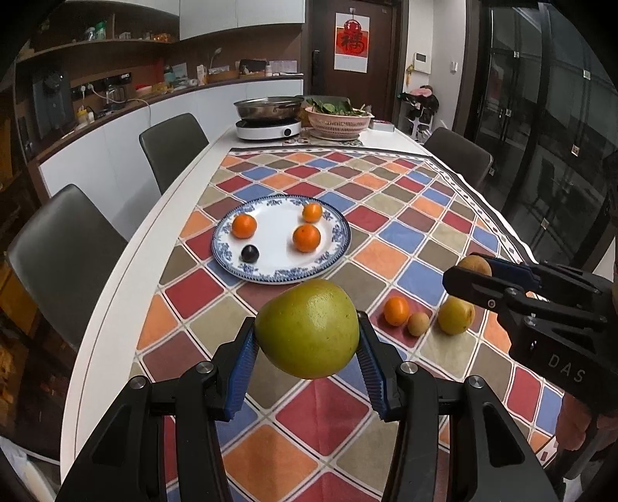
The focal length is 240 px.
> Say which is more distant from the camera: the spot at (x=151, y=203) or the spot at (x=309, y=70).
The spot at (x=309, y=70), it's more distant.
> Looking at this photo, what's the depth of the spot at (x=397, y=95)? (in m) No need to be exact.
Roughly 1.7 metres.
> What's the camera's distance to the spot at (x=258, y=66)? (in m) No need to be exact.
Around 1.5 metres.
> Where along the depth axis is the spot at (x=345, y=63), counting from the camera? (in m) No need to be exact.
Its depth is about 1.7 metres.
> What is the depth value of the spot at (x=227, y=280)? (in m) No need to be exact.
Depth: 0.3 metres.
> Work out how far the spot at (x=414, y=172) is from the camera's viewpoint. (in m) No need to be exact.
0.6 metres from the camera.
